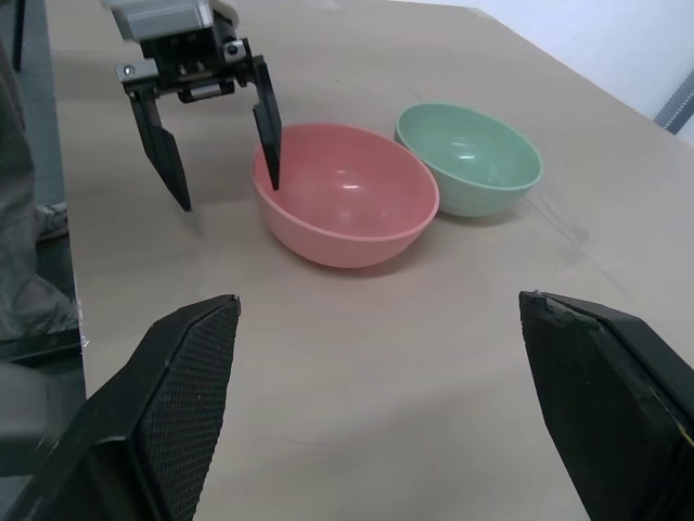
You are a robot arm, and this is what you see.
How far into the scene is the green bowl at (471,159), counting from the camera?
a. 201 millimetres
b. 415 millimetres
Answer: b.
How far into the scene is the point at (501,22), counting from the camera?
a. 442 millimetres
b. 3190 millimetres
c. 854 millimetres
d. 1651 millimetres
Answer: c.
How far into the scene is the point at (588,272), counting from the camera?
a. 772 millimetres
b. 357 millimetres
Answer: b.
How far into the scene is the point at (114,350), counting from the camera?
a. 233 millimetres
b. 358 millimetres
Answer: a.
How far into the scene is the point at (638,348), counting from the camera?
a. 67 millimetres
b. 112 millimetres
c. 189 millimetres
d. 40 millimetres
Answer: a.
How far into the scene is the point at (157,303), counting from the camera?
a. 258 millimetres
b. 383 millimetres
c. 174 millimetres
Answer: a.
